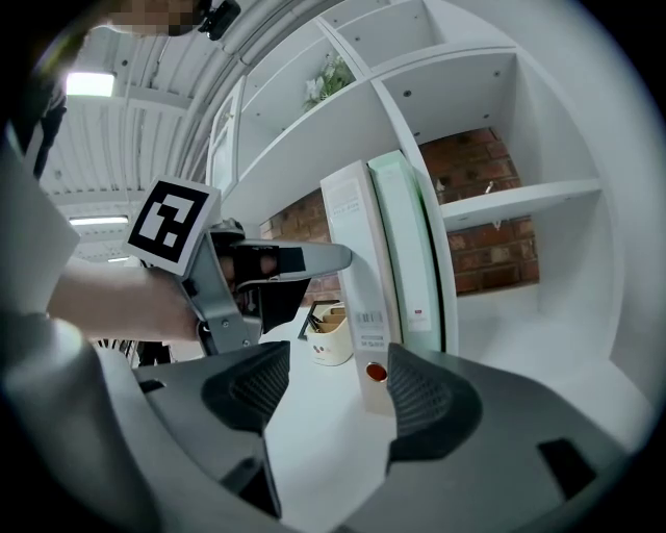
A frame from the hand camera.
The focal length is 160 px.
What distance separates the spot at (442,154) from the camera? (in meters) 0.35 meters
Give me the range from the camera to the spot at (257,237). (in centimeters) 71 centimeters
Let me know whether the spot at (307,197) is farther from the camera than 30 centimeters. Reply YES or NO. YES
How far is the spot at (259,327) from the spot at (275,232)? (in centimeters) 73 centimeters
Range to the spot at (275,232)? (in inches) 30 inches
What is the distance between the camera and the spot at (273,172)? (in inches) 15 inches
